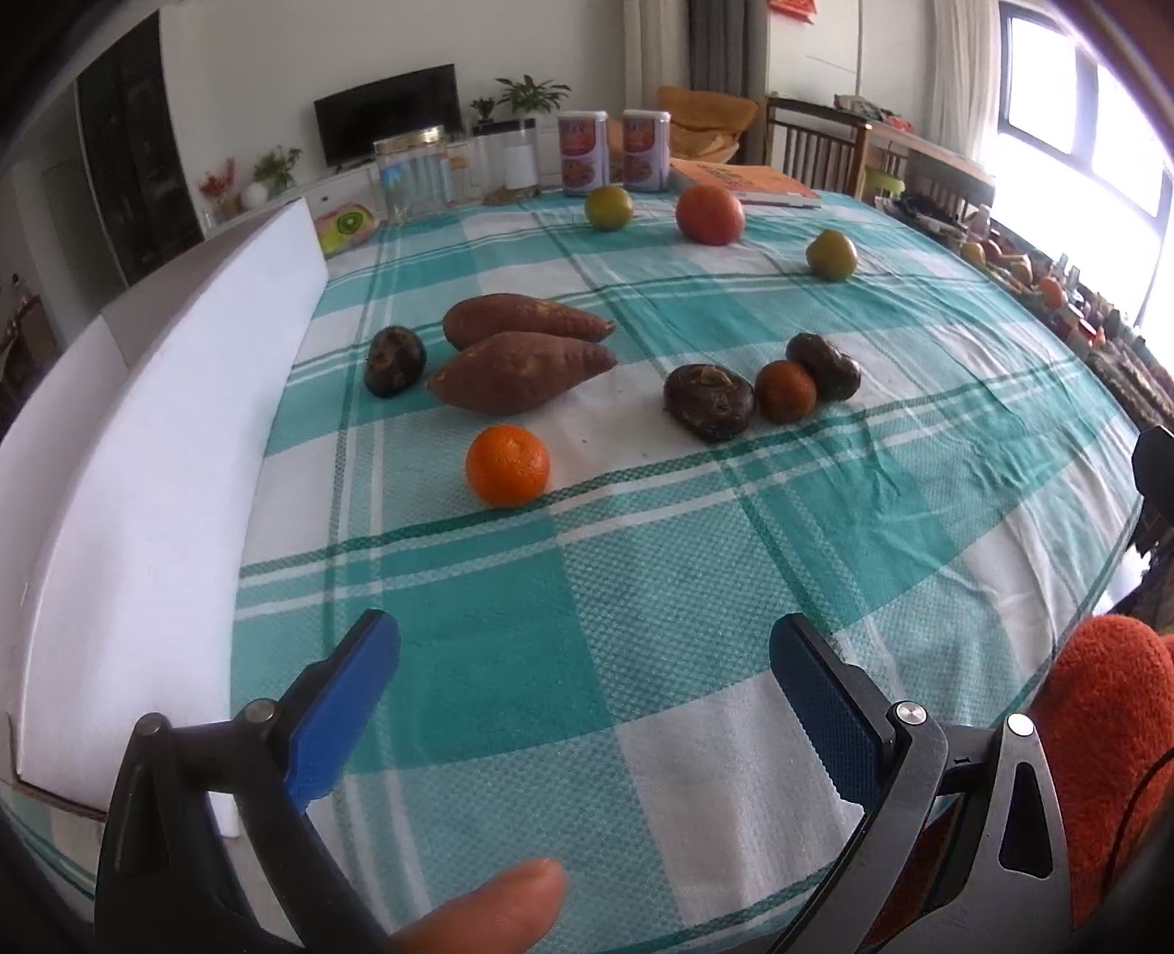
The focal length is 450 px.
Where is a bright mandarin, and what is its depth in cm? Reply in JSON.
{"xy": [508, 465], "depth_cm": 17.3}
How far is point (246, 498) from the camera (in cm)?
18.9
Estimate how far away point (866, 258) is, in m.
0.381
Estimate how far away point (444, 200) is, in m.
0.467
